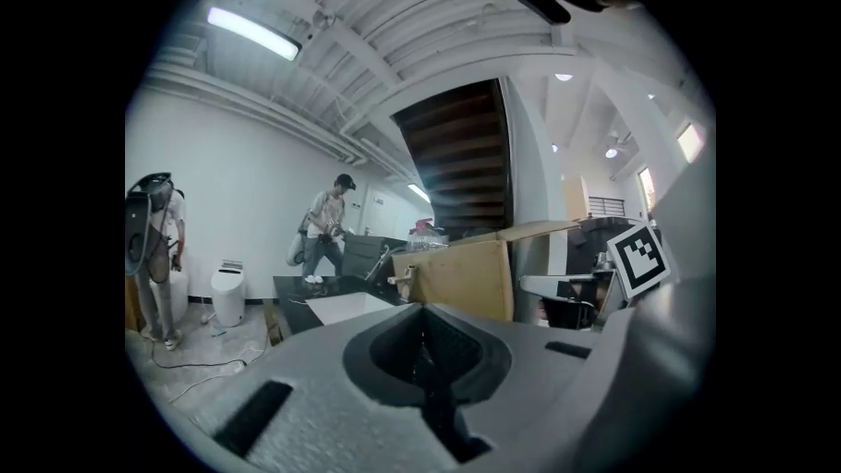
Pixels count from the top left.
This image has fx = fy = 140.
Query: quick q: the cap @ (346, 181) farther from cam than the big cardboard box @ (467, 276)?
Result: yes
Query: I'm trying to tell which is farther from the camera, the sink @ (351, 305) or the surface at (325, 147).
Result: the surface at (325, 147)
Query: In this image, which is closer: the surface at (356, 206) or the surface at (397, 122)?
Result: the surface at (397, 122)
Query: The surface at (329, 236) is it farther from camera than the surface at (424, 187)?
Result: no
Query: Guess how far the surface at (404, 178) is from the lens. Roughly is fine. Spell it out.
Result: three hundred seven centimetres
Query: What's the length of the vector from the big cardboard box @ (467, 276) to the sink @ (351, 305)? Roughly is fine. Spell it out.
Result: forty-six centimetres
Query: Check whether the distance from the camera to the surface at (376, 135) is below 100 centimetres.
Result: no
